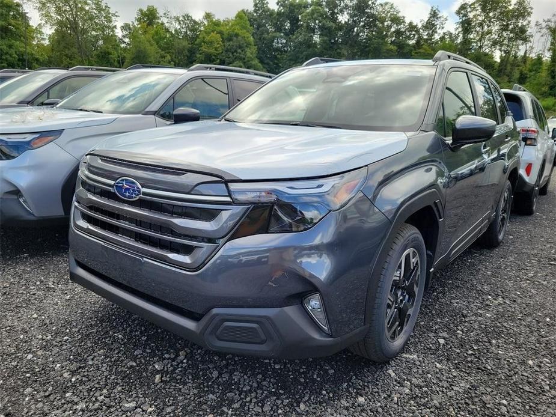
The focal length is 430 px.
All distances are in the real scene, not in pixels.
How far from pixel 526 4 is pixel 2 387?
2837 inches

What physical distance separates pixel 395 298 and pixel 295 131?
44.3 inches

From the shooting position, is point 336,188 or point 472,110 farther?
point 472,110

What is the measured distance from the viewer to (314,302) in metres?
1.80

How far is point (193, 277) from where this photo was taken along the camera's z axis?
71.1 inches

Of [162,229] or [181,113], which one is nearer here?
[162,229]

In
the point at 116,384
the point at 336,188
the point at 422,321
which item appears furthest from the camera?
the point at 422,321

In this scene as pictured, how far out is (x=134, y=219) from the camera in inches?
79.0

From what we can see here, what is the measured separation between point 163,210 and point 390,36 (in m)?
76.2

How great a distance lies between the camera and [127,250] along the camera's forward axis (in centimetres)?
204

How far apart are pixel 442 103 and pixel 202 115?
2.98 metres

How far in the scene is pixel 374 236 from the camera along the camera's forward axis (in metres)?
1.93

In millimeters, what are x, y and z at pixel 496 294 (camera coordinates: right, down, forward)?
(1757, 688, 3420)

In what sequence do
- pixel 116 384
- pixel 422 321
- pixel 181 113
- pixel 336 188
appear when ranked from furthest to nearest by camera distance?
pixel 181 113 > pixel 422 321 > pixel 116 384 > pixel 336 188

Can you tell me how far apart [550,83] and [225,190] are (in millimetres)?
50123

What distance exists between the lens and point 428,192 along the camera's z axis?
7.74ft

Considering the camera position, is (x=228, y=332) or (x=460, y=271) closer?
(x=228, y=332)

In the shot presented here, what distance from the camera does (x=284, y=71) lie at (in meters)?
3.99

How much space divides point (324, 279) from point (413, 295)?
3.37ft

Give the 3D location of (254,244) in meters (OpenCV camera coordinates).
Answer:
(-0.10, 0.15, 1.74)

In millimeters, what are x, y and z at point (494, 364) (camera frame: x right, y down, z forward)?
(1233, 887, 2420)

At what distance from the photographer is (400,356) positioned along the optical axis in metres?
2.48

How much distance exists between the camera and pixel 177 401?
80.1 inches
